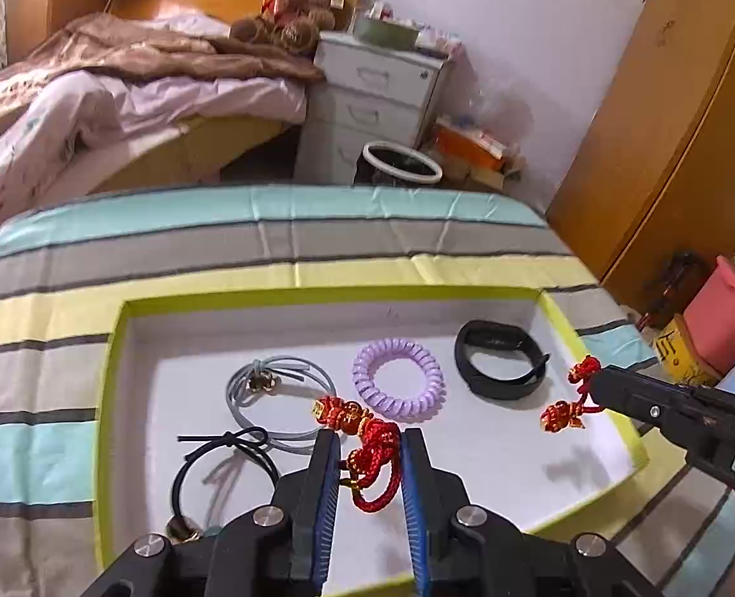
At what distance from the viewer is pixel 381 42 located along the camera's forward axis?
1.028 meters

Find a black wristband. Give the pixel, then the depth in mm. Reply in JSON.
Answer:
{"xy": [498, 359], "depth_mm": 253}

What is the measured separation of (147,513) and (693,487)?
0.370 meters

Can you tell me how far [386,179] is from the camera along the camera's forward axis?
1047 mm

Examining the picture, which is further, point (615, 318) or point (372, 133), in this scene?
point (372, 133)

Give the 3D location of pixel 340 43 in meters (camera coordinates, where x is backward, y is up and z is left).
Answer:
(-1.031, 0.798, 0.085)

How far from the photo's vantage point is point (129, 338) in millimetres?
178

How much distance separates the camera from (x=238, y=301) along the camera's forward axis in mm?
204

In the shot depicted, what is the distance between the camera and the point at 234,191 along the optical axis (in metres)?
0.327

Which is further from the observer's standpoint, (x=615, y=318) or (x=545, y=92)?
(x=545, y=92)

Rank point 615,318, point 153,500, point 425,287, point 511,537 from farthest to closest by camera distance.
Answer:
point 615,318 > point 425,287 > point 153,500 > point 511,537

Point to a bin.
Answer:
(399, 167)

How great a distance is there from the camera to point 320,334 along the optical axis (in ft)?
0.756

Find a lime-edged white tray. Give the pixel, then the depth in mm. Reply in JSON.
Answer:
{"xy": [121, 340], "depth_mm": 168}

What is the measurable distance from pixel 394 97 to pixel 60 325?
1157mm

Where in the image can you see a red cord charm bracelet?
(371, 448)

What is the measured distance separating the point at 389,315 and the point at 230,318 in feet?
0.315

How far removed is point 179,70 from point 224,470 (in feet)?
3.239

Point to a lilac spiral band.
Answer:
(399,381)

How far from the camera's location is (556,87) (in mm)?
1298

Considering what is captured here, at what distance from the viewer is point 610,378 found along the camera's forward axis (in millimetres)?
162

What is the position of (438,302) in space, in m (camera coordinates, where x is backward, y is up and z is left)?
(-0.250, -0.003, -0.045)

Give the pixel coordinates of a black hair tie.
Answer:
(224, 474)
